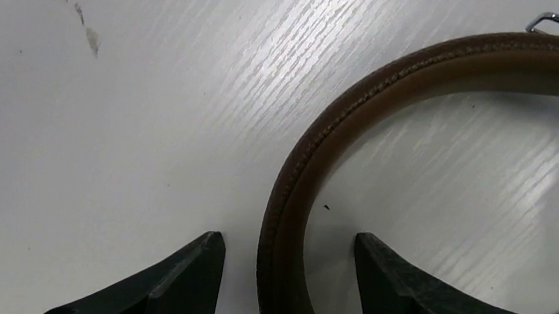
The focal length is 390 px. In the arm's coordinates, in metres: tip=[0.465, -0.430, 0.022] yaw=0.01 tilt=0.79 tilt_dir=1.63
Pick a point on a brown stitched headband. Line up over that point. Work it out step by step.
Brown stitched headband: pixel (277, 261)
Going straight down, the gripper lands at: (286, 239)
Gap right in the image ~ 0.000 m
Gap up in the image ~ 0.001 m
Image right, in the arm's axes = (cos(yaw), sin(yaw)) = (cos(0.01), sin(0.01)) = (1.000, 0.010)
Image up, in the arm's axes = (-sin(yaw), cos(yaw)) = (-0.010, 1.000)
Move = gap right * image right + gap up * image up = 0.000 * (1.000, 0.010) + 0.001 * (-0.010, 1.000) = (0.000, 0.001) m
New position = tip + move = (0.465, -0.430) + (0.000, 0.001) = (0.465, -0.429) m
Length of the move = sqrt(0.000**2 + 0.001**2) = 0.001 m
Lined up already (within 0.02 m)? 0.001 < 0.02, so yes
